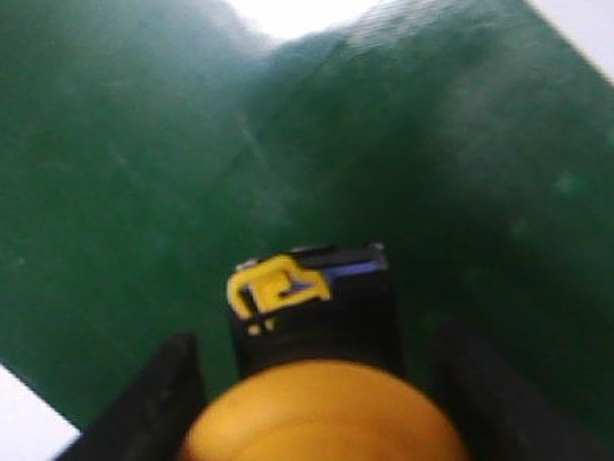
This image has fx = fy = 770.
Q: Along the viewing direction, how far away is the spot at pixel (441, 86)? (Unit: cm)
A: 17.4 cm
Q: The spot at pixel (399, 399) — depth? (Unit: cm)
A: 9.1 cm
Q: How far back from the lens is the spot at pixel (411, 94)? (Unit: cm)
A: 17.5 cm
Q: From where this photo was taken, how far away is the spot at pixel (21, 142)? (Unit: cm)
A: 18.4 cm
